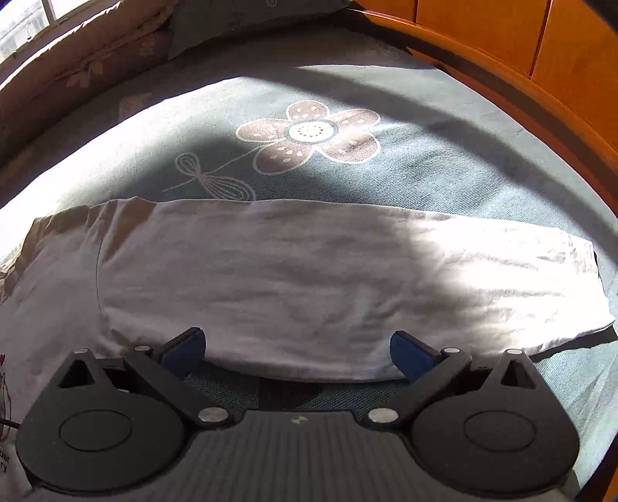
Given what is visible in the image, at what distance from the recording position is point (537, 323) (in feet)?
0.50

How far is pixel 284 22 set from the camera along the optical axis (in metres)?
0.50

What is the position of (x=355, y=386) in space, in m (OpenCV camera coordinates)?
(0.032, 0.069, 0.153)

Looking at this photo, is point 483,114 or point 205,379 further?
point 483,114

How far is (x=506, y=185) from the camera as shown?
0.22m

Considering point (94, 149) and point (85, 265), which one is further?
point (94, 149)

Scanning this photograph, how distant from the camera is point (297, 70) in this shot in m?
0.37

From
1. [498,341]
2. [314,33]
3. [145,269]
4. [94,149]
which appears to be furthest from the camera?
[314,33]

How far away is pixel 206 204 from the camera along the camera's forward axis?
23.5 centimetres

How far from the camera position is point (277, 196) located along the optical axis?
231 mm

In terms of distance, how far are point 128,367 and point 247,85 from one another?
40.7 centimetres

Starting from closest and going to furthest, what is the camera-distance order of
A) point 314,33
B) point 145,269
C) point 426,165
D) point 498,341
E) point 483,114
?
point 498,341
point 145,269
point 426,165
point 483,114
point 314,33

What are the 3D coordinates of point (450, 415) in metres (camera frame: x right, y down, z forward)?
(0.034, 0.034, 0.052)

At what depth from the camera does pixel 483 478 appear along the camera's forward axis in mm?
32

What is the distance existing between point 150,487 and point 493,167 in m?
0.33

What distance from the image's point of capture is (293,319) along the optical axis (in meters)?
0.18

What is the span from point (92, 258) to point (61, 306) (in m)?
0.05

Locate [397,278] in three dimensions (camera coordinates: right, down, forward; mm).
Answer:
(65, 9, 183)

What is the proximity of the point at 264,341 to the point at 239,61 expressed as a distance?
49.5cm

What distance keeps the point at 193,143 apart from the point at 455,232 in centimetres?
28.0

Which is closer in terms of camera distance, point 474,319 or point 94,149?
point 474,319

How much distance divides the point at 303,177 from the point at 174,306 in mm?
148

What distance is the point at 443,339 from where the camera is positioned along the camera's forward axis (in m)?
0.16
